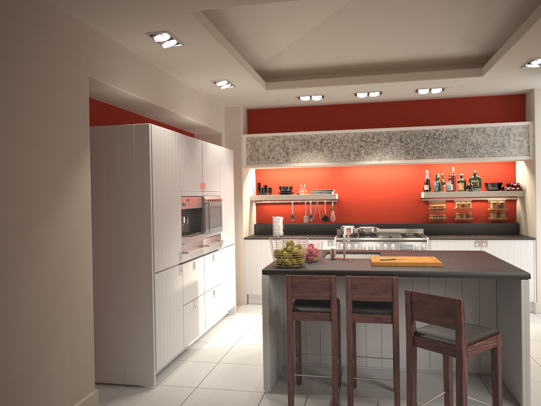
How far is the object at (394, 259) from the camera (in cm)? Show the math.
Endpoints: (379, 260), (409, 258)
Physical size: about 25.7 cm
Apparent size = sqrt((409 - 379)^2 + (260 - 258)^2) = 30 px
Focal length: about 470 px
Distance = focal length * physical size / apparent size = 470 * 25.7 / 30 = 402.6 cm
